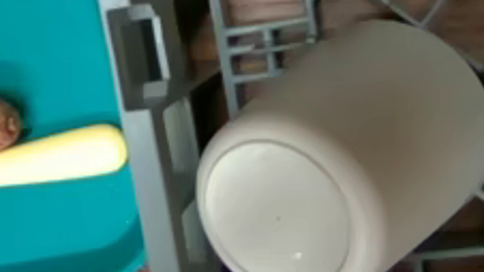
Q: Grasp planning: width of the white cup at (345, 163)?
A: 5.9cm.
